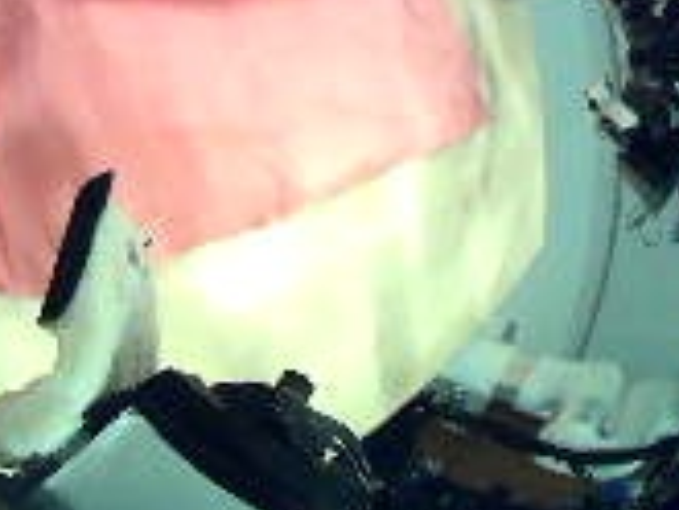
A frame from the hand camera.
nearer to lens (the spot at (397, 359) / the whole garment located at (67, 43))	the whole garment located at (67, 43)
the spot at (199, 224) depth value	15.2 cm
the spot at (220, 63) to the whole garment located at (67, 43) straight line	8.4 cm
depth to the spot at (499, 125)	44.0 cm
farther item, the spot at (113, 100) vs the spot at (339, 199)	the spot at (339, 199)
